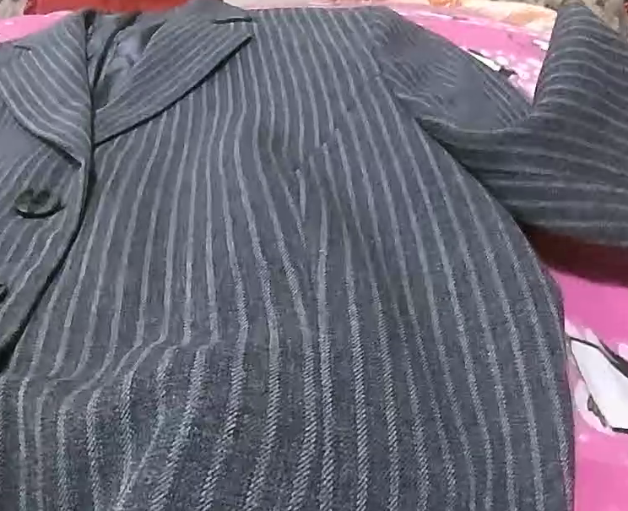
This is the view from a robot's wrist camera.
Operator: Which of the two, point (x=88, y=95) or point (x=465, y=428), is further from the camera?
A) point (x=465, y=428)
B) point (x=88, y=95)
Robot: B
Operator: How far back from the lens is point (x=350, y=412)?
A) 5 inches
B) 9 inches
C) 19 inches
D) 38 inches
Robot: A
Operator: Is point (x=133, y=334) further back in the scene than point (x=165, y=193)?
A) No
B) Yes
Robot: A
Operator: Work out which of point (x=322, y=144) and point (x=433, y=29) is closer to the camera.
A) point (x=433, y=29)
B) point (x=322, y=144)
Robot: B
